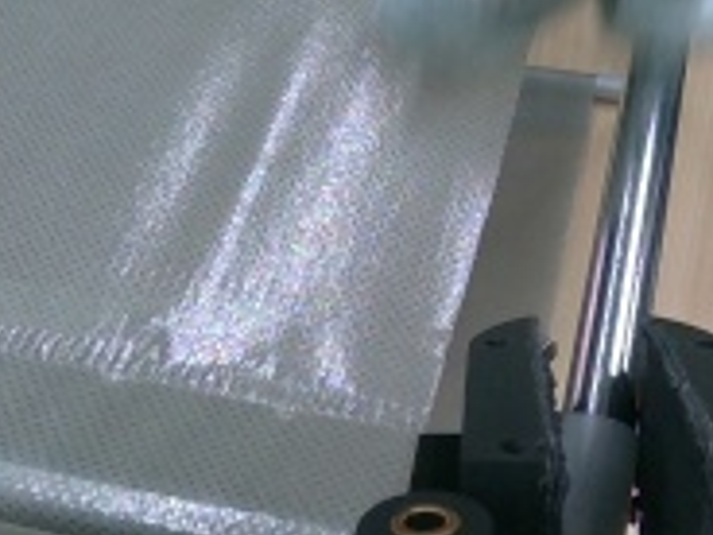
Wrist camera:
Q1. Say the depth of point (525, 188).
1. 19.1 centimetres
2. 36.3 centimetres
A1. 2

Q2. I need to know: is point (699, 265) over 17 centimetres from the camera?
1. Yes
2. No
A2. 1

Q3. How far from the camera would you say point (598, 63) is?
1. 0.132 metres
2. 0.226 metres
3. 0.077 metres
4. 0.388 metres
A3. 4

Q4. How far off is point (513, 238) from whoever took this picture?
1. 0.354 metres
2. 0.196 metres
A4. 1

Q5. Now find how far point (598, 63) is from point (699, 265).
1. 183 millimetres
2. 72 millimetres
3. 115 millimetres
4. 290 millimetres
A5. 3

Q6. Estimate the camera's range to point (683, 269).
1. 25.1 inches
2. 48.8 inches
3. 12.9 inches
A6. 3

